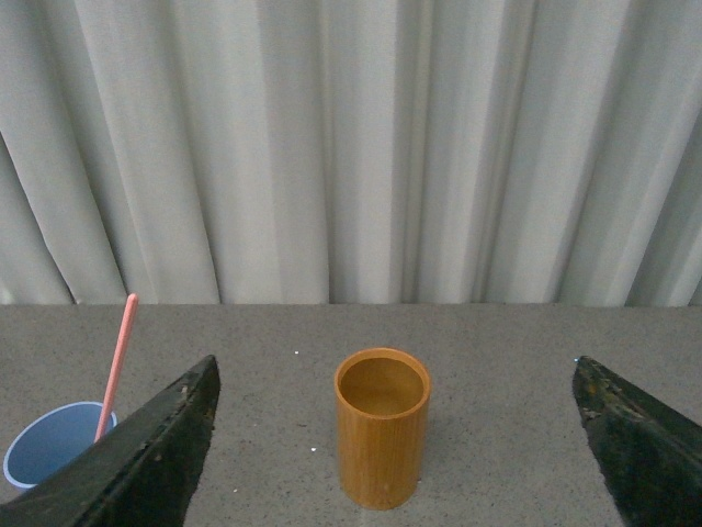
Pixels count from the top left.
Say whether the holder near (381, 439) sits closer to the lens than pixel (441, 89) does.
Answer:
yes
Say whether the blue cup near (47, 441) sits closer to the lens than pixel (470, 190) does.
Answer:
yes
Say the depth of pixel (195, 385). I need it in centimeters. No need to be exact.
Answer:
9 cm
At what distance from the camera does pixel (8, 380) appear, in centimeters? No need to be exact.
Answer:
55 cm
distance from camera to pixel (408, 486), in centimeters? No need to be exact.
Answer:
40 cm
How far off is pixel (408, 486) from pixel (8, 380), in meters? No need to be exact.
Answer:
0.52 m
